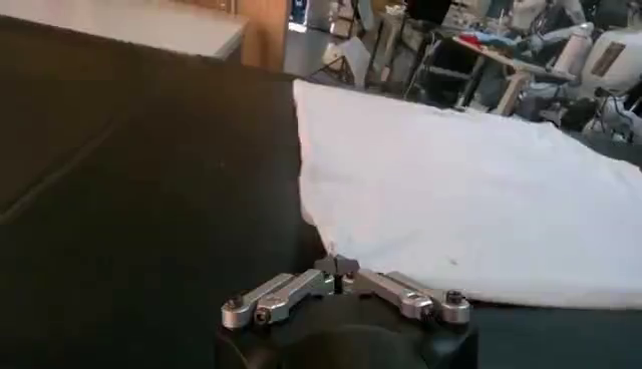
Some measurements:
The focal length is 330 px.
distance camera the cloth located at 471,192
Give it in inches.
15.7 inches
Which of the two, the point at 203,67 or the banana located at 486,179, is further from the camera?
no banana in view
Report the point-to-point distance between the point at 255,21 and the point at 475,187. Give it in inches.
39.8 inches
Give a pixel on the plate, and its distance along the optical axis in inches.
plate not visible
